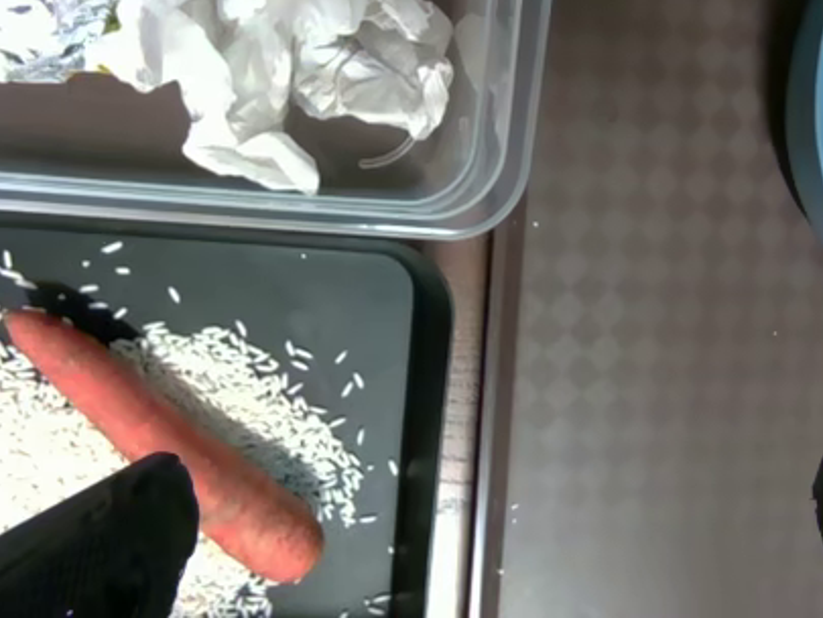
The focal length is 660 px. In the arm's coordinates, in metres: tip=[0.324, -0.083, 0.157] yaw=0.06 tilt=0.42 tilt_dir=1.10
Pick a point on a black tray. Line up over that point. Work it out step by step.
Black tray: at (340, 293)
Where the gripper would land: (403, 300)
Error right in the picture ≈ -0.024 m
Error up in the picture ≈ 0.002 m
Picture right, in the arm's axes = (cos(yaw), sin(yaw)) = (cos(0.06), sin(0.06)) = (0.998, 0.060)
Picture up, in the arm's axes = (-sin(yaw), cos(yaw)) = (-0.060, 0.998)
Move = error right × picture right + error up × picture up = -0.024 × (0.998, 0.060) + 0.002 × (-0.060, 0.998) = (-0.024, 0.001) m
New position = tip + move = (0.324, -0.083) + (-0.024, 0.001) = (0.300, -0.082) m
Length of the move = √((-0.024)² + 0.001²) = 0.024 m
Lined up before the move (within 0.02 m)? 0.024 ≥ 0.02, so no
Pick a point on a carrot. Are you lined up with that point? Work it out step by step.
Carrot: at (259, 523)
Where the gripper would land: (403, 300)
Error right in the picture ≈ -0.051 m
Error up in the picture ≈ -0.072 m
Picture right, in the arm's axes = (cos(yaw), sin(yaw)) = (cos(0.06), sin(0.06)) = (0.998, 0.060)
Picture up, in the arm's axes = (-sin(yaw), cos(yaw)) = (-0.060, 0.998)
Move = error right × picture right + error up × picture up = -0.051 × (0.998, 0.060) + (-0.072) × (-0.060, 0.998) = (-0.047, -0.075) m
New position = tip + move = (0.324, -0.083) + (-0.047, -0.075) = (0.277, -0.158) m
Length of the move = √((-0.047)² + (-0.075)²) = 0.089 m
Lined up (within 0.02 m)? 0.089 ≥ 0.02, so no
